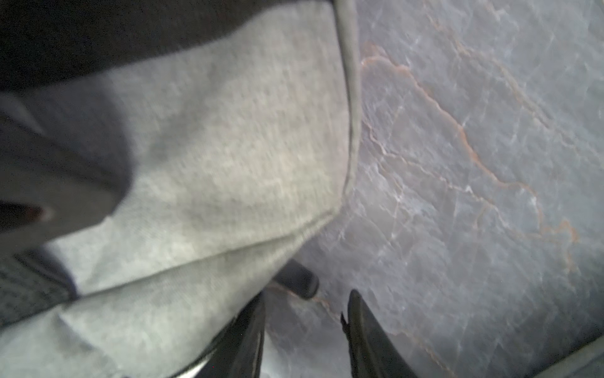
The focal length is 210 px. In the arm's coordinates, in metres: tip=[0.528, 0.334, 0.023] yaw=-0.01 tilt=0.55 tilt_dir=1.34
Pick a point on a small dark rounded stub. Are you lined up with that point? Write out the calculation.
Small dark rounded stub: at (296, 277)
Going straight down, the gripper lands at: (300, 303)
Error right in the picture: about -0.002 m
Error up in the picture: about 0.011 m
Picture right, in the arm's axes = (cos(yaw), sin(yaw)) = (cos(-0.01), sin(-0.01)) = (1.000, -0.010)
Picture up, in the arm's axes = (-sin(yaw), cos(yaw)) = (0.010, 1.000)
Move = error right * picture right + error up * picture up = -0.002 * (1.000, -0.010) + 0.011 * (0.010, 1.000) = (-0.002, 0.011) m
Target = tip + move = (0.528, 0.334) + (-0.002, 0.011) = (0.526, 0.345) m
Distance to move = sqrt((-0.002)^2 + 0.011^2) = 0.011 m
Lined up (within 0.02 m)? 0.011 < 0.02, so yes
